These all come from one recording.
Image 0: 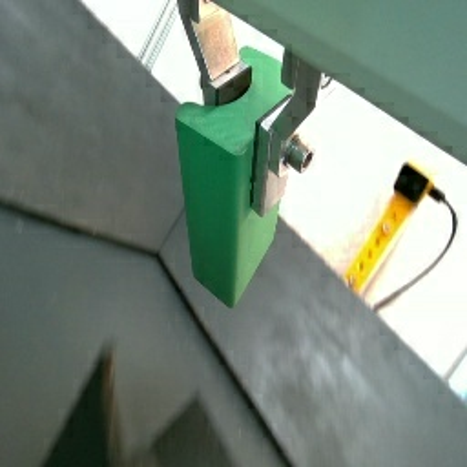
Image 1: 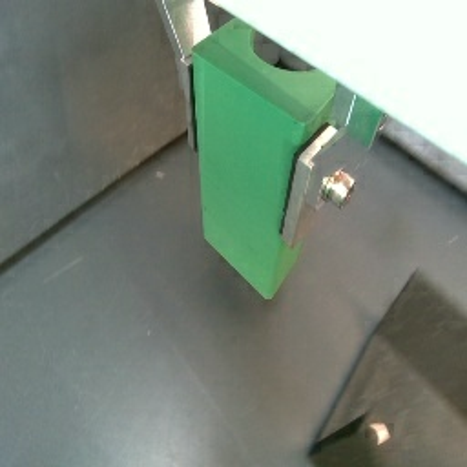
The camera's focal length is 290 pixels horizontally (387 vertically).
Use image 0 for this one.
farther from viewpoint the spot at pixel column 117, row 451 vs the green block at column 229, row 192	green block at column 229, row 192
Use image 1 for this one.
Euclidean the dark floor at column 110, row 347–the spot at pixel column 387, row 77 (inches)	7.3
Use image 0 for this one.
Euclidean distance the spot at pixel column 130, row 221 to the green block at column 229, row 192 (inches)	11.1
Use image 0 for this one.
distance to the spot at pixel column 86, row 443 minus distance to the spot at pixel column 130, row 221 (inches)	-10.6
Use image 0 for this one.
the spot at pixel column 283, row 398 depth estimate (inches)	12.4
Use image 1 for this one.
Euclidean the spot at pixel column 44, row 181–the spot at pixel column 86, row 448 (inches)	5.7
